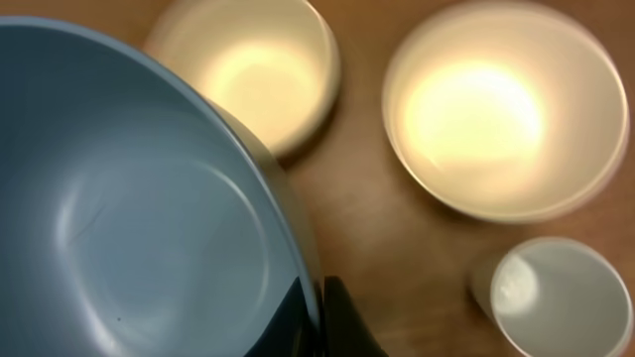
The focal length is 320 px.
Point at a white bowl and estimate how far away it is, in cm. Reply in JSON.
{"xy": [506, 107], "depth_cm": 29.5}
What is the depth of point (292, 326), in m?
0.06
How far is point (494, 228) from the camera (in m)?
0.28
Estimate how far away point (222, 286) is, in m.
0.13
